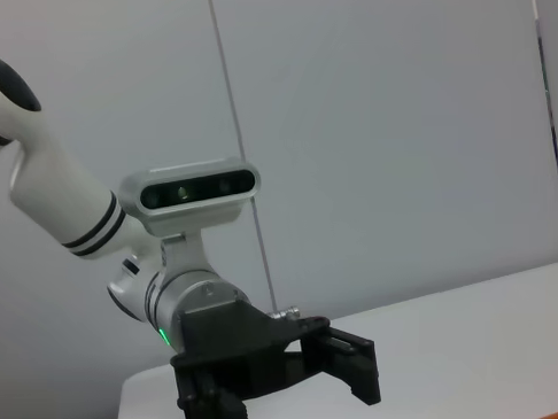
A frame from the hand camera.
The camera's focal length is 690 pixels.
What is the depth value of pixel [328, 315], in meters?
0.92 m
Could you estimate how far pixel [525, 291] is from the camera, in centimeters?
86 cm
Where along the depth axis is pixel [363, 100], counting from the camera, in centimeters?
89 cm
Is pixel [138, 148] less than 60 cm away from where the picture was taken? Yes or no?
no
